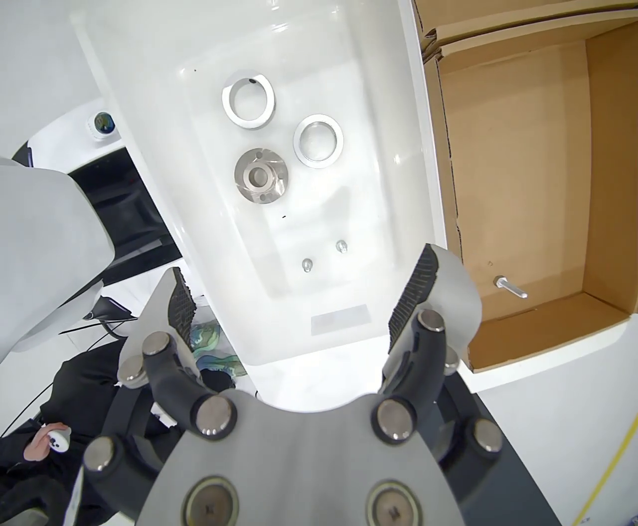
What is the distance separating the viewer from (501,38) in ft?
0.496

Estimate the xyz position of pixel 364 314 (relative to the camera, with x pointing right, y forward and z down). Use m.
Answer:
(0.059, 0.238, 0.057)

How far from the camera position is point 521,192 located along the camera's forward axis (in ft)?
0.823

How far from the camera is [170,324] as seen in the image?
8.8cm

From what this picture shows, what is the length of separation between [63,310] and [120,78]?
290 millimetres

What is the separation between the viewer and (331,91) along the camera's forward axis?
225 mm

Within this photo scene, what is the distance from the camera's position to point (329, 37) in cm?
20.8

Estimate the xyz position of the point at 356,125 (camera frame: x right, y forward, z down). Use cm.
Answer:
(5.2, 23.5, -13.2)

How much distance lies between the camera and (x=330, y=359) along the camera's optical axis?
348 mm

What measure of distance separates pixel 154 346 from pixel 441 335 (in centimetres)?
9.4

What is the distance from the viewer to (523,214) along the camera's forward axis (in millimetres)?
260

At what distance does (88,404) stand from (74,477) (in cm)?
22.0

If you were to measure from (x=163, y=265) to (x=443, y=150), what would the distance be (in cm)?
72.1

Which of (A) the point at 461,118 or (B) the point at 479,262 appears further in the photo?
(B) the point at 479,262

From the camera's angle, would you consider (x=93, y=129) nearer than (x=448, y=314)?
No

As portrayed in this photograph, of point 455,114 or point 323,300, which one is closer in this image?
point 455,114

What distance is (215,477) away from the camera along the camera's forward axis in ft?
0.157

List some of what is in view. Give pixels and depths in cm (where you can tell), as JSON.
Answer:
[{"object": "flanged disc", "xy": [261, 176], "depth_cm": 23.9}, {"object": "white tray", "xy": [150, 99]}, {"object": "pale label", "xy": [340, 319], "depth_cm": 24.2}]
